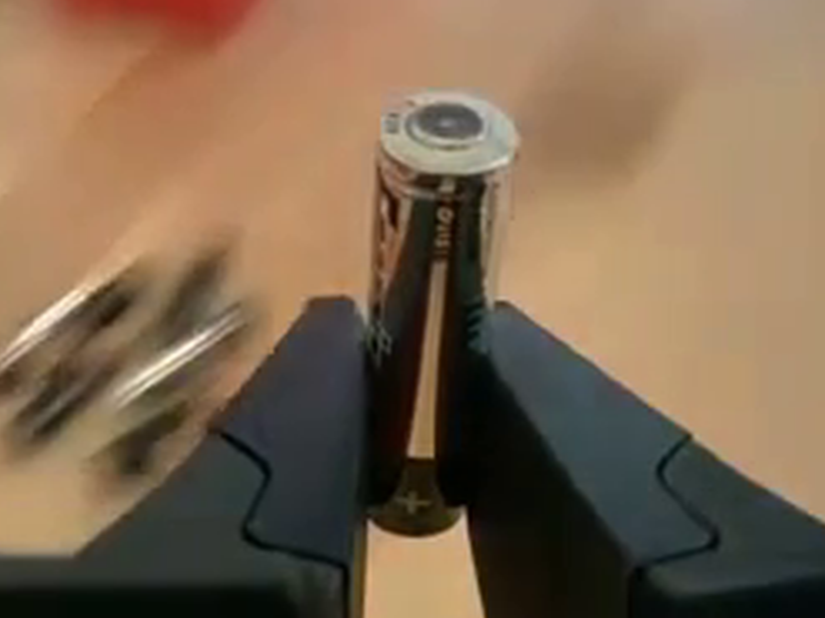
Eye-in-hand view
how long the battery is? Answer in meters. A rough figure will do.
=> In the real world, the longest dimension of the battery is about 0.04 m.
